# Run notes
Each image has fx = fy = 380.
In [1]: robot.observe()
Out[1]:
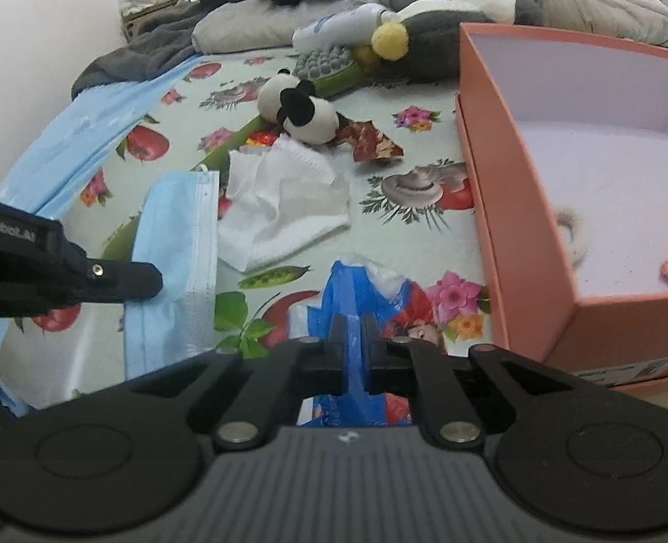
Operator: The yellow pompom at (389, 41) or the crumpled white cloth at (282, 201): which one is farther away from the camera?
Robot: It's the yellow pompom.
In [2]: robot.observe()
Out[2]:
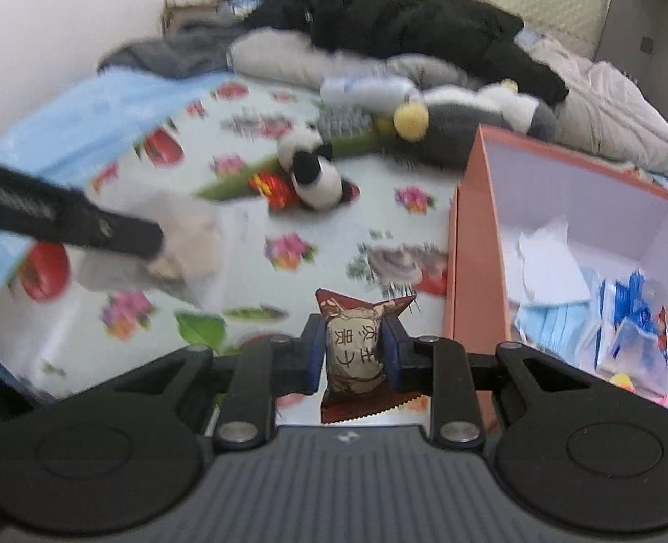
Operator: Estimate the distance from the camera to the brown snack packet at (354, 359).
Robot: Around 128 millimeters.
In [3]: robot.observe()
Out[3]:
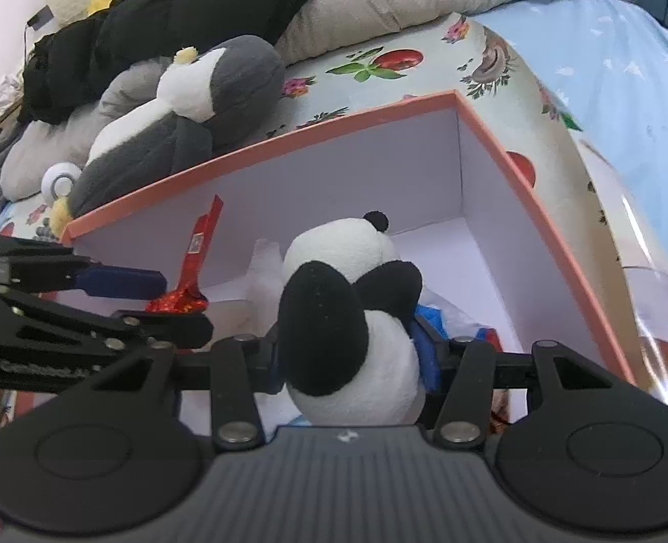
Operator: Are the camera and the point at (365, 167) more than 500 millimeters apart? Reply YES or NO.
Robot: NO
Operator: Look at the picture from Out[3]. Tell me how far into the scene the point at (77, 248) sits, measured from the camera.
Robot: That's 253 millimeters.
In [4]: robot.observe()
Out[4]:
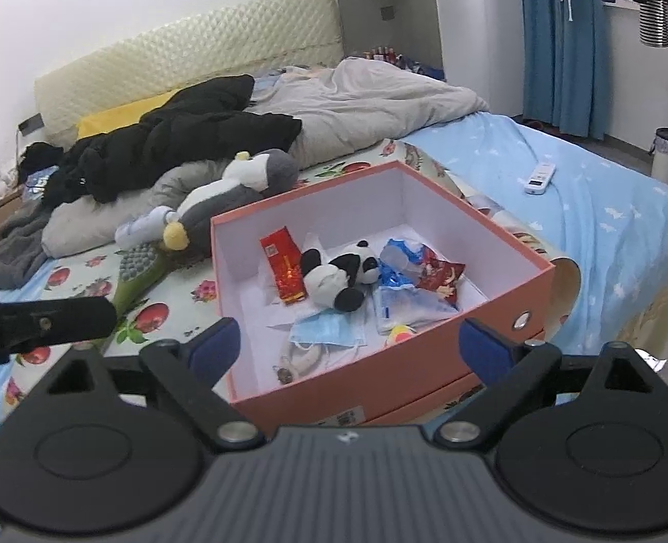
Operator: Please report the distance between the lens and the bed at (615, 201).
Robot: It's roughly 554 millimeters from the lens.
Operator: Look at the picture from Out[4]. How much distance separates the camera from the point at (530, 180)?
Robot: The point at (530, 180) sits about 651 millimeters away.
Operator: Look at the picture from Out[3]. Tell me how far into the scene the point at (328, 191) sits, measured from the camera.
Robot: 255 millimeters, roughly.
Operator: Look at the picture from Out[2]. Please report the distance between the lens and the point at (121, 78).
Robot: 713 millimeters from the camera.
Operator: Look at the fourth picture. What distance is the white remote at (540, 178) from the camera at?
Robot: Approximately 656 millimeters.
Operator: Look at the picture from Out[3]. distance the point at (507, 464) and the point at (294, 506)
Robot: roughly 32 millimeters
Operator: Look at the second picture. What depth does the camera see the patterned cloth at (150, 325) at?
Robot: Close to 301 millimeters.
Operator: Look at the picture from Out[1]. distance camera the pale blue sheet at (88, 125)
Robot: It's 575 millimeters away.
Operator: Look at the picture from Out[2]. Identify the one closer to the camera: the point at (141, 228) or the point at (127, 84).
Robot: The point at (141, 228) sits closer.
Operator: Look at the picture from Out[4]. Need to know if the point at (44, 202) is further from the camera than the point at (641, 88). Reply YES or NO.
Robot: NO
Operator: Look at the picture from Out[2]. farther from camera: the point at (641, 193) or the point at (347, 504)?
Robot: The more distant is the point at (641, 193).
